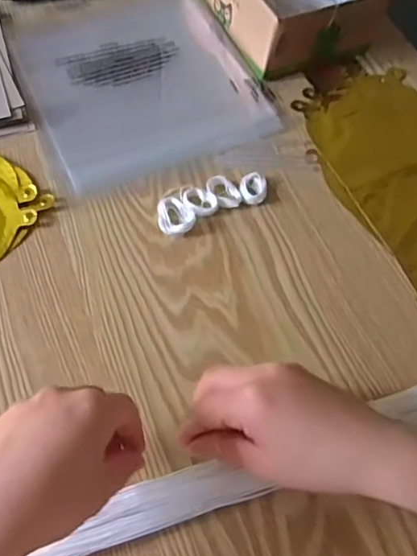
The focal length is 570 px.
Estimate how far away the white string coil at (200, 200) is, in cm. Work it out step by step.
Edge pixels: (182, 200), (217, 200)
True size ≈ 2.9 cm
Size in the image = 217 - 182 = 35 px
Distance = focal length * true size / size in the image = 570 * 2.9 / 35 = 47.2 cm
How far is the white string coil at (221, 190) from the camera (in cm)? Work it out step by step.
Edge pixels: (214, 176), (236, 208)
True size ≈ 3.3 cm
Size in the image = sqrt((236 - 214)^2 + (208 - 176)^2) = 39 px
Distance = focal length * true size / size in the image = 570 * 3.3 / 39 = 48.2 cm
